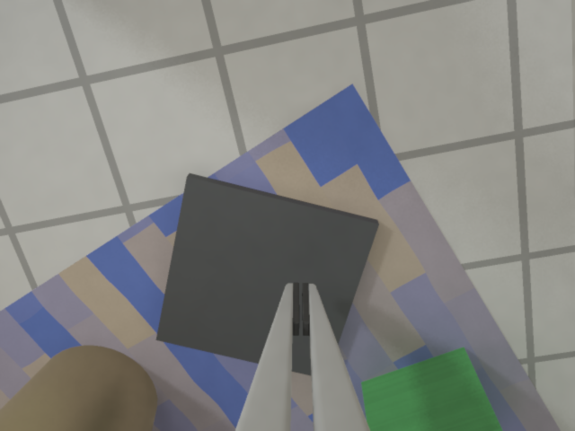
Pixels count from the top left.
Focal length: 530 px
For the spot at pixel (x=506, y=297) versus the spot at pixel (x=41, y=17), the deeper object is the spot at pixel (x=506, y=297).
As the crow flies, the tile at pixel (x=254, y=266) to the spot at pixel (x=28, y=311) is 9cm.
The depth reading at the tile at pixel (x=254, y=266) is 18cm.
